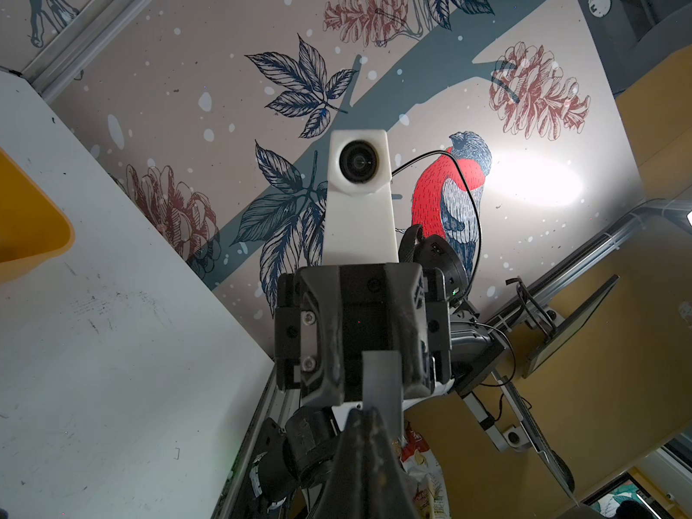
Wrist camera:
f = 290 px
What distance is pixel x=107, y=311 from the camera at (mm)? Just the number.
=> 421
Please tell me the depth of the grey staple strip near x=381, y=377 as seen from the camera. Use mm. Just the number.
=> 94
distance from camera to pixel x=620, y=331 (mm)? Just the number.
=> 809
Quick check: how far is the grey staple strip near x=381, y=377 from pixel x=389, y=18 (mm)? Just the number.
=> 674
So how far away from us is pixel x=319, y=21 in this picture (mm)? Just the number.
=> 572
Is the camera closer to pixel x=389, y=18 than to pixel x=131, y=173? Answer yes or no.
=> yes
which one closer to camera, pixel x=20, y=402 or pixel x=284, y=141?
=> pixel x=20, y=402
